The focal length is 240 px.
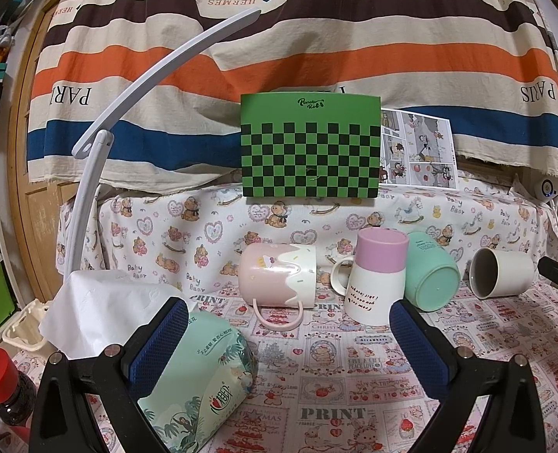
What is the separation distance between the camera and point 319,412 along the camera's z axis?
0.150 meters

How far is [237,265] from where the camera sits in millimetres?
337

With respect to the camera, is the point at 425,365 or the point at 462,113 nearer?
the point at 425,365

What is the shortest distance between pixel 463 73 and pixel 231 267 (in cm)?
56.7

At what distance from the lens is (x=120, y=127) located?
0.965 ft

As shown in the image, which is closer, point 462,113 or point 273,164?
point 273,164

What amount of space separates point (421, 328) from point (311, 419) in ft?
0.455

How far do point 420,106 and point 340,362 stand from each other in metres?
0.487

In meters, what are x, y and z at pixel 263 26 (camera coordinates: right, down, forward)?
(-0.027, -0.313, 0.276)

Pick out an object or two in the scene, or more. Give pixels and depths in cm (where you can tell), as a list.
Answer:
- tablecloth (327, 379): 18.6 cm
- white cup (502, 272)
- tissue pack (195, 375): 14.4 cm
- pink-and-white cup (374, 278): 24.9 cm
- mint mug (432, 278): 24.4 cm
- pink mug (277, 278): 26.9 cm

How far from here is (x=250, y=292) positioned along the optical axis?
277 mm

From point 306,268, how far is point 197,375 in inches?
6.59

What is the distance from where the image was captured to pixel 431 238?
29.4 centimetres

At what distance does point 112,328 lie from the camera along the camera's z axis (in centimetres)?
12.4

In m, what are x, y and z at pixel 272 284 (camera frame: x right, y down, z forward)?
(-0.008, 0.067, 0.270)

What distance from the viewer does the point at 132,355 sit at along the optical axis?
65 millimetres

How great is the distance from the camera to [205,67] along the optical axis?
0.301 m

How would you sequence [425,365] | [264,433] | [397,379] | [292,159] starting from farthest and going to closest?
[292,159] → [397,379] → [264,433] → [425,365]
